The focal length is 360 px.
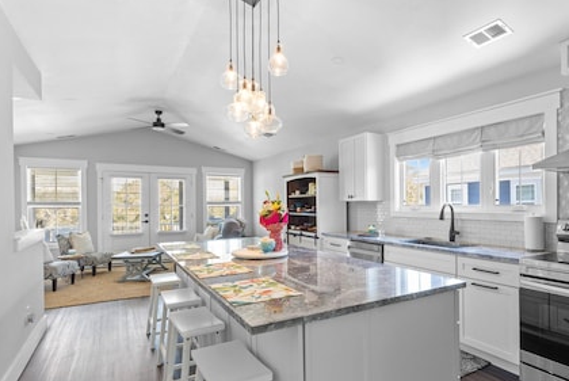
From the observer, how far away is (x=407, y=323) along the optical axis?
1.64m

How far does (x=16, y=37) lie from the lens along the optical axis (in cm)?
322

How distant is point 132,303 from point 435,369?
14.4 ft

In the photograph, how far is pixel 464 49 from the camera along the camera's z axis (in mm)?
2954

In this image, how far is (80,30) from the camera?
335 cm

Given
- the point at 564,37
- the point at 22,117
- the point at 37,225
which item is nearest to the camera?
the point at 564,37

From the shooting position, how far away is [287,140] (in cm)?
666

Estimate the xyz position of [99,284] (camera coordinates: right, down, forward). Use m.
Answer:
(-3.04, 1.57, 6.11)

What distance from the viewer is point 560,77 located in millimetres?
2777

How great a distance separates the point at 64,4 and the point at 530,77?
3820 mm

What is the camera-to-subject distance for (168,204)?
8.53 meters

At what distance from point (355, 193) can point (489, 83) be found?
82.2 inches

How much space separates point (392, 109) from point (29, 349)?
176 inches

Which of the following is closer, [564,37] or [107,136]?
[564,37]

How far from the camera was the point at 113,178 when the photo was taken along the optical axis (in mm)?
8030

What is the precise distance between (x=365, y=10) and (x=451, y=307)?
2.29 m

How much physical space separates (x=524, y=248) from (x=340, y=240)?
217cm

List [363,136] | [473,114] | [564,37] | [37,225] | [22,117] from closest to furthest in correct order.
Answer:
1. [564,37]
2. [473,114]
3. [363,136]
4. [22,117]
5. [37,225]

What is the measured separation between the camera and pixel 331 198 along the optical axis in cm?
528

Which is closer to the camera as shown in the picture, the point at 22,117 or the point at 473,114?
the point at 473,114

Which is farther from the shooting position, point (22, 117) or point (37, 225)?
point (37, 225)

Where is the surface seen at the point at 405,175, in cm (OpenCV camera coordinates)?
(156, -18, 447)

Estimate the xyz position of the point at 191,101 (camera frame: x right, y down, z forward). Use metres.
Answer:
(-1.46, -1.42, 5.92)
